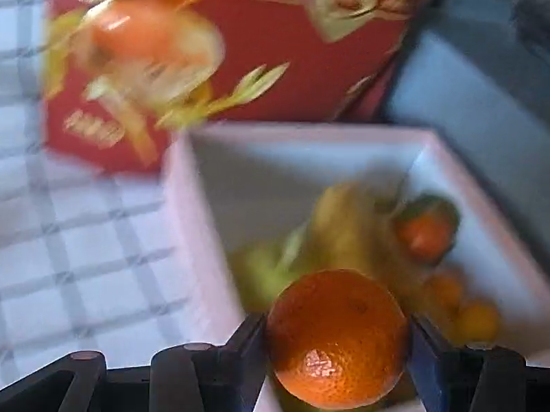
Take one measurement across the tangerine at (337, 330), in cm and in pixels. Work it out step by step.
Physical size: about 3.7 cm
Endpoints: (337, 270), (337, 409)
Apparent size = 409 - 270 = 139 px
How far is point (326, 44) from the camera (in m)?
0.315
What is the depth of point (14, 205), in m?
0.288
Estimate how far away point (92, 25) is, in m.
0.264
